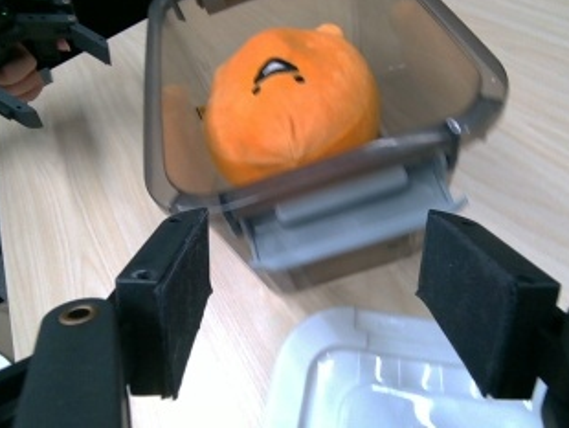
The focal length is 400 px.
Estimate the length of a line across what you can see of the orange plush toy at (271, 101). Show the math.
Physical span ≈ 11.0 cm
Edge pixels: (205, 123), (369, 70)
Span in the image = √((369 − 205)² + (123 − 70)²) = 172 px
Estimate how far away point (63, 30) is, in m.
0.369
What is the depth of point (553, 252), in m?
0.245
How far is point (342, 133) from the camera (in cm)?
22.8
